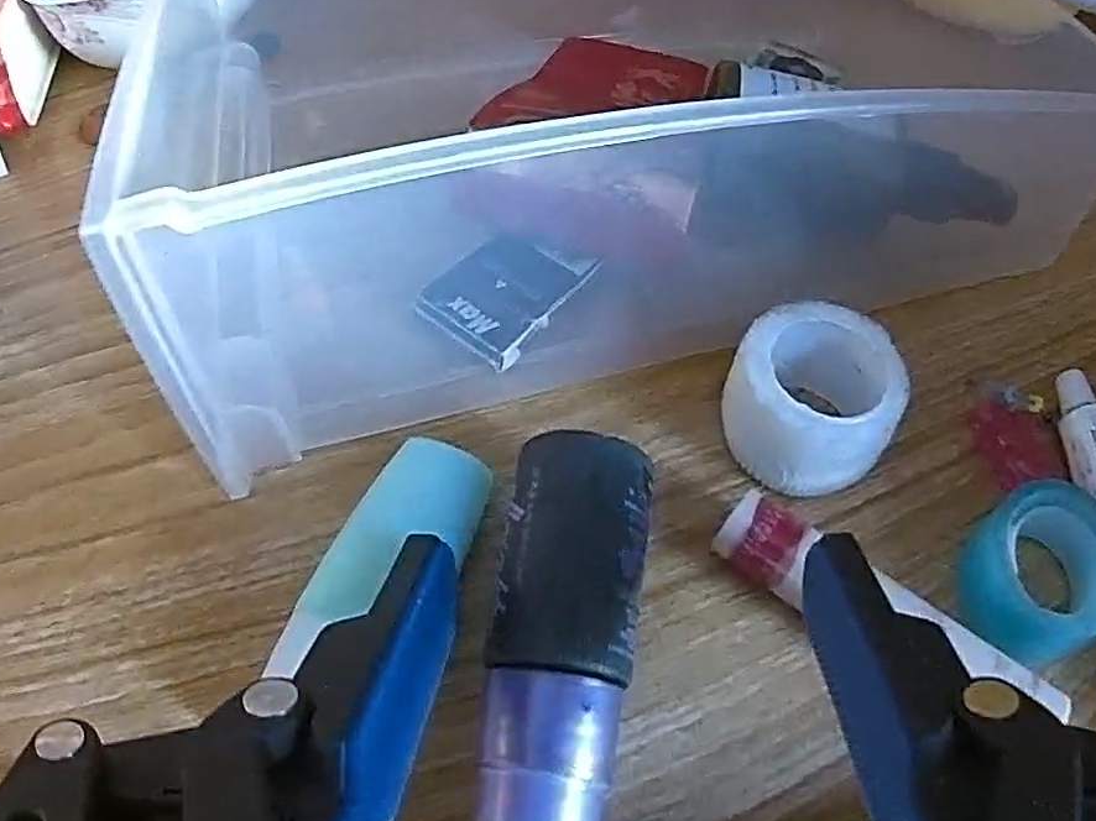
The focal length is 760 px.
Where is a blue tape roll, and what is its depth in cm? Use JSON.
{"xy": [1055, 517], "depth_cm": 15.4}
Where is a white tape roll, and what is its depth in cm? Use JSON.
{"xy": [802, 355], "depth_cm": 16.8}
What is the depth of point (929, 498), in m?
0.169
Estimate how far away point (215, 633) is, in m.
0.127
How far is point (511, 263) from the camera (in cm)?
13.1
